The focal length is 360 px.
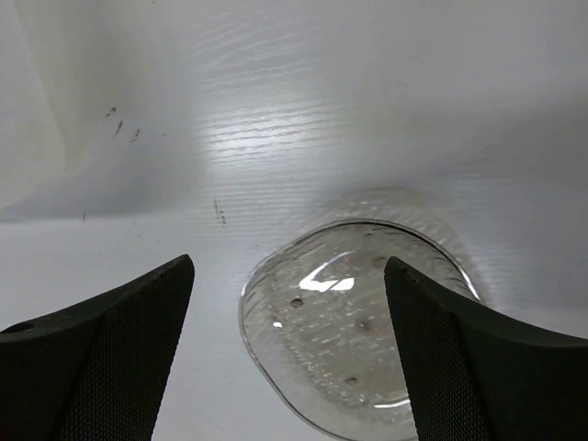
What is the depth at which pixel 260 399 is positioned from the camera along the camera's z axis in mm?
274

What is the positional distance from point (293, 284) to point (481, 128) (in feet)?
0.456

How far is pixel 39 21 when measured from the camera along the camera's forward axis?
0.749ft

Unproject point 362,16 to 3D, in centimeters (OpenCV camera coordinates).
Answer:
(2.9, -9.7, 17.3)

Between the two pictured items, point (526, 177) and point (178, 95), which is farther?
point (178, 95)

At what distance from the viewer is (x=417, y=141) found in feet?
0.599

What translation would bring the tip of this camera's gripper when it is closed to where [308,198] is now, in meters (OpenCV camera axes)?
(0.009, -0.030, 0.061)

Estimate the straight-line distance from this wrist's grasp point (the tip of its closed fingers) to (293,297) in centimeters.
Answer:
9.2

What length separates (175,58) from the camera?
0.209 metres

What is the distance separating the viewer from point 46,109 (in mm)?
248

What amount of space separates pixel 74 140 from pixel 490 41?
260mm

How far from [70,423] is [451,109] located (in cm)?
18.3

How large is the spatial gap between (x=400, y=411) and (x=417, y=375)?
15.8 cm

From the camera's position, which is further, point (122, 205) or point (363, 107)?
point (122, 205)

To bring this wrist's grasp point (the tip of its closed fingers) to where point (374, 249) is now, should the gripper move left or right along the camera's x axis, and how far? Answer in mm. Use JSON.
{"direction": "right", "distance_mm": 47}

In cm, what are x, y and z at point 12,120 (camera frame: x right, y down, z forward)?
(-20.8, -7.0, 25.6)

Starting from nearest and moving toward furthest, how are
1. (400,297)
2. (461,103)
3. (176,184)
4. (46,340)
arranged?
(46,340) < (400,297) < (461,103) < (176,184)

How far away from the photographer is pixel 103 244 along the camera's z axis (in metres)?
0.273

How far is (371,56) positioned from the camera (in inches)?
6.97

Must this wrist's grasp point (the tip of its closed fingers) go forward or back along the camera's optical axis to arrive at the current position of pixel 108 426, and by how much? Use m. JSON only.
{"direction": "back", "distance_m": 0.063}

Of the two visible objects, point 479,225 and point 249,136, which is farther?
point 249,136

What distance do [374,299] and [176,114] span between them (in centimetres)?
16.5

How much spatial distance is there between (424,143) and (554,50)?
0.213ft

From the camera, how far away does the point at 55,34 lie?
22.8cm

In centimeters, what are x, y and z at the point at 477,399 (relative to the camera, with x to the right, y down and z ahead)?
(3.4, 3.5, 7.0)

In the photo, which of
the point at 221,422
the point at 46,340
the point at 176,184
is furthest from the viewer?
the point at 221,422

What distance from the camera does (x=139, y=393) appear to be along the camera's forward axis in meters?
0.101
